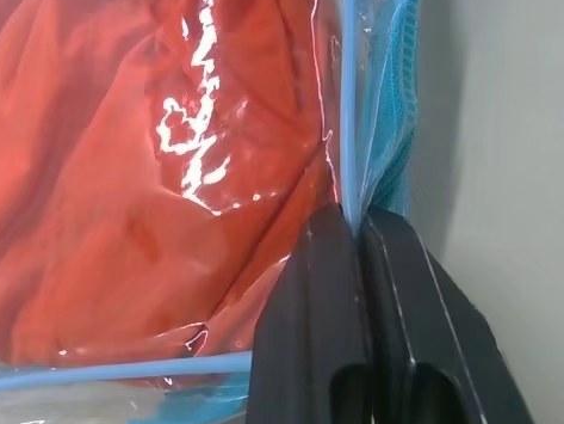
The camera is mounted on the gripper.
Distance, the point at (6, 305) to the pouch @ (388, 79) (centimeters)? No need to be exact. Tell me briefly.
approx 11 cm
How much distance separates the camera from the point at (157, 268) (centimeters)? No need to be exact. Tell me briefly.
Estimated at 11 cm.
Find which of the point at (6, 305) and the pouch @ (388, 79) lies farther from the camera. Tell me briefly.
Farther: the point at (6, 305)
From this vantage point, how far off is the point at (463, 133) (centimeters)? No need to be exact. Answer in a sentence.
It's 12 cm away.
